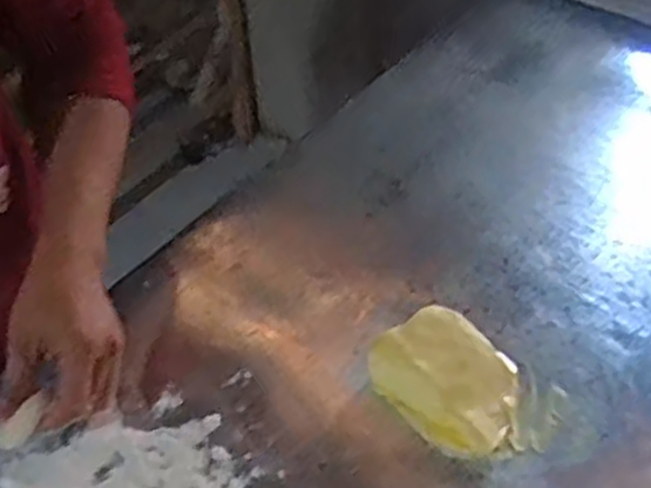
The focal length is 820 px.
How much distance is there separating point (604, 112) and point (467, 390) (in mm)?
441

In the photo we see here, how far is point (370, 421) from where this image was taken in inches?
25.00

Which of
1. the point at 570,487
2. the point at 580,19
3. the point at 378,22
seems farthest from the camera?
the point at 378,22

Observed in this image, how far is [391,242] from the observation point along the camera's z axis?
79.3cm

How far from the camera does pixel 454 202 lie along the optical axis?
2.662ft

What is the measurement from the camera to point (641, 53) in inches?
40.51

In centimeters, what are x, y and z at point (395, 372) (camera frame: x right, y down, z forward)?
(5.5, 10.0, 63.9)

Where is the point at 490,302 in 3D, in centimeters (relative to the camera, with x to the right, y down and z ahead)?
(14.4, 5.1, 71.4)

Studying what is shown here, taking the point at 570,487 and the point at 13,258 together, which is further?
the point at 13,258

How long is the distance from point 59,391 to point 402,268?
332 mm

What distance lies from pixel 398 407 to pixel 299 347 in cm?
10.6

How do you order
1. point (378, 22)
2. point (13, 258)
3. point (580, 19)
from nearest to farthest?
point (13, 258) < point (580, 19) < point (378, 22)

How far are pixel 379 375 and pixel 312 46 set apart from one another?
1479 mm

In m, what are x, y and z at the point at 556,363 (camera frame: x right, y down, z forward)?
(0.185, 0.095, 0.659)

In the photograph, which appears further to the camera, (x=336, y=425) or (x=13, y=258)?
(x=13, y=258)

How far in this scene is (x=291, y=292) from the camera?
75.6cm

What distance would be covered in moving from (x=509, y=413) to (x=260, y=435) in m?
0.192

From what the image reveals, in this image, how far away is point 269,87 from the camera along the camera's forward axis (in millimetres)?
2228

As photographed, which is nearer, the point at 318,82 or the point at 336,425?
the point at 336,425

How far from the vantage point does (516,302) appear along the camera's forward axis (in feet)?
2.319

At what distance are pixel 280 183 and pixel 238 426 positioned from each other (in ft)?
1.072

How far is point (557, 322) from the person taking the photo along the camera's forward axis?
687 mm

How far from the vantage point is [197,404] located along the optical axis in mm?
655
